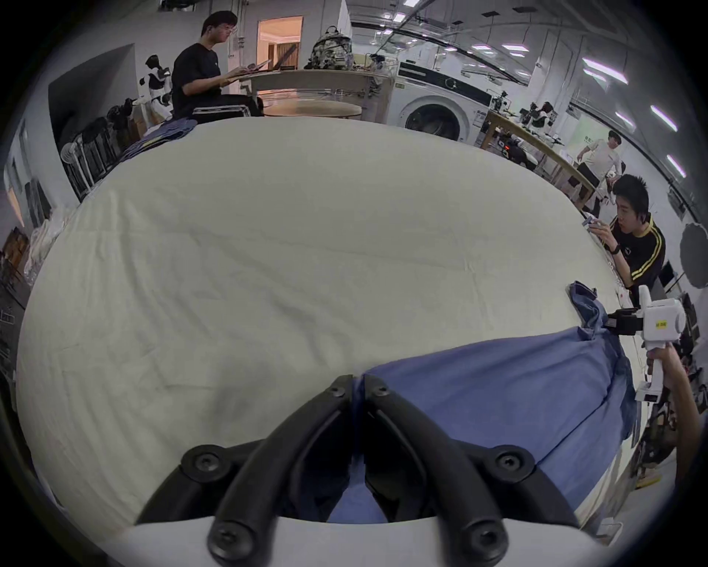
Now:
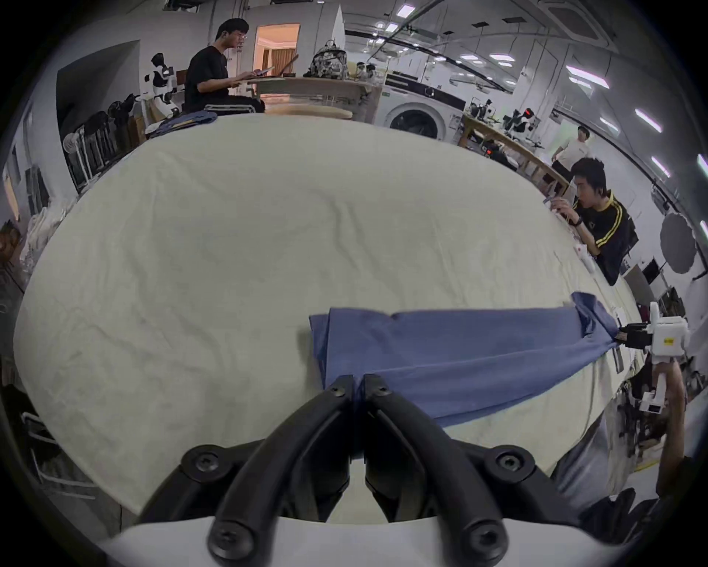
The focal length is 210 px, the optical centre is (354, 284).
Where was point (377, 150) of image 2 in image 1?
[393, 172]
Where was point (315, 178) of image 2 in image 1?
[286, 258]
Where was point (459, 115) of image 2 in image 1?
[484, 111]
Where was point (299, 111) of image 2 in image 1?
[304, 108]
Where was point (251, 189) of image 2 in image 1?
[184, 295]
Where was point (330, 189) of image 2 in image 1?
[309, 290]
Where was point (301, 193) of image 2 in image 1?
[258, 307]
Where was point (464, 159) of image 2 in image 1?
[500, 173]
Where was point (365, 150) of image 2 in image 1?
[375, 173]
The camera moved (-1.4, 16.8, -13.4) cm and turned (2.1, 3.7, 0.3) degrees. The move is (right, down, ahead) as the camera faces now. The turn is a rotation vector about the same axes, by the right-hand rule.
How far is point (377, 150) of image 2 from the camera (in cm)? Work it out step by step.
In image 1: (393, 172)
Lens distortion: too large to triangulate
Estimated depth ≈ 49.5 cm
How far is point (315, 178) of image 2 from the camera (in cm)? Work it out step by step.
In image 1: (286, 258)
Lens distortion: too large to triangulate
Estimated depth ≈ 33.7 cm
